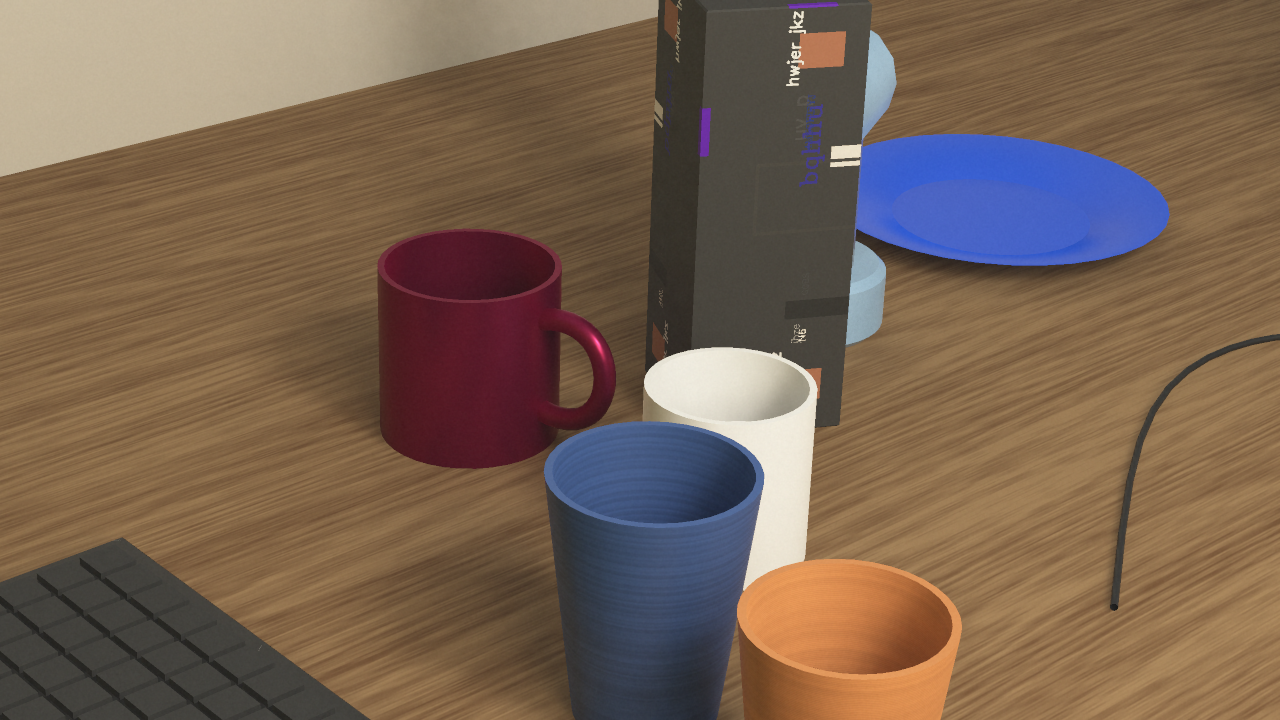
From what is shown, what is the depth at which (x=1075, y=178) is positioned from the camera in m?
1.355

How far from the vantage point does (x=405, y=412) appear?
40.96 inches

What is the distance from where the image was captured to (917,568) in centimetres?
97.7

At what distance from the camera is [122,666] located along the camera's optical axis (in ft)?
2.832

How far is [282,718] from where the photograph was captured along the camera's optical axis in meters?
0.842

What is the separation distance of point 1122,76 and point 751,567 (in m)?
0.713

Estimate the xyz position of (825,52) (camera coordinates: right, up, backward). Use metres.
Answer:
(0.079, 0.132, -1.005)

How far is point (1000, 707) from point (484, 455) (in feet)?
0.888

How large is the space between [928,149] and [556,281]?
1.362 ft

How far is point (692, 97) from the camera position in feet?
3.327

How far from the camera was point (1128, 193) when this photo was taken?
4.362 feet

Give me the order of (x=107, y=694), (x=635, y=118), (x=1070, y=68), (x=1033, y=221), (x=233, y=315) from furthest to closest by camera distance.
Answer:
1. (x=1070, y=68)
2. (x=635, y=118)
3. (x=1033, y=221)
4. (x=233, y=315)
5. (x=107, y=694)

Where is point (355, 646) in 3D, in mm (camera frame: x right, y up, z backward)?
(-110, -111, -911)

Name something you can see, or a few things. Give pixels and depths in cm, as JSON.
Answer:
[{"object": "plate", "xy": [1004, 200], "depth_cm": 133.8}, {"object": "cup", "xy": [650, 576], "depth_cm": 81.2}]

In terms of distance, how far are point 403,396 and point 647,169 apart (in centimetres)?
37.7

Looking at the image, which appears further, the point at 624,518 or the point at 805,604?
the point at 624,518

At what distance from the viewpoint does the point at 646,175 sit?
4.482 feet

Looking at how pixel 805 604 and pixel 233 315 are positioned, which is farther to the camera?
pixel 233 315
